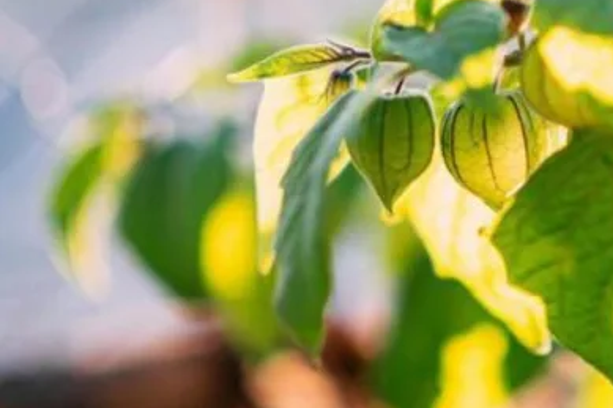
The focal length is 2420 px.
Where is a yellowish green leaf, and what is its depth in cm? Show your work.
Location: (282, 140)
Edge pixels: (262, 265), (303, 73)
Size in the image = √((303 - 262)² + (265 - 73)²) = 196 px
True size ≈ 5.6 cm
Depth = focal length × true size / size in the image = 2420 × 5.6 / 196 = 69.1 cm
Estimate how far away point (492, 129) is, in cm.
62.4
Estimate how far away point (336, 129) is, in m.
0.58
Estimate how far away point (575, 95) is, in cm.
57.3
